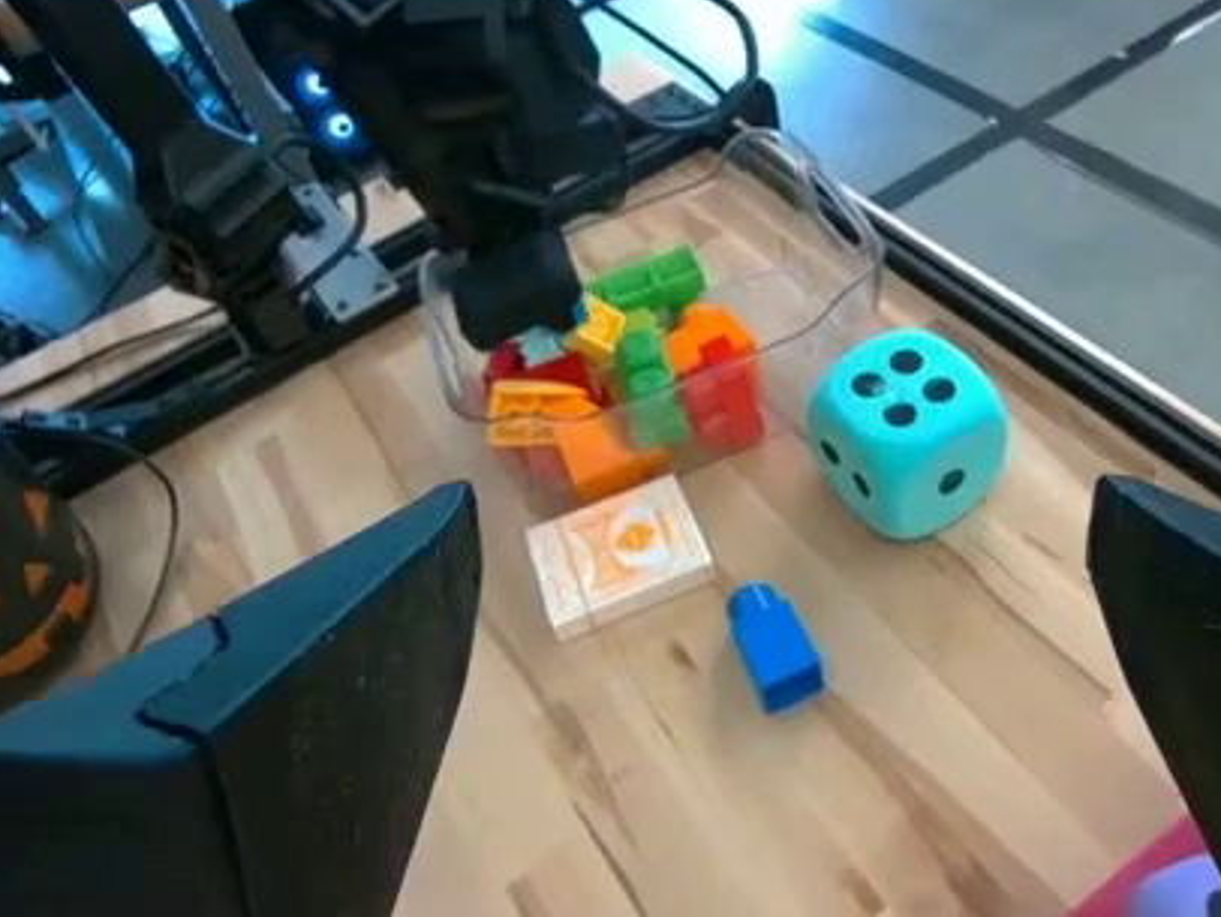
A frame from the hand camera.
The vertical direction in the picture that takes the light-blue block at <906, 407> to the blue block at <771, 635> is down.
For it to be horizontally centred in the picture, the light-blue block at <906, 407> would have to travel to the left.
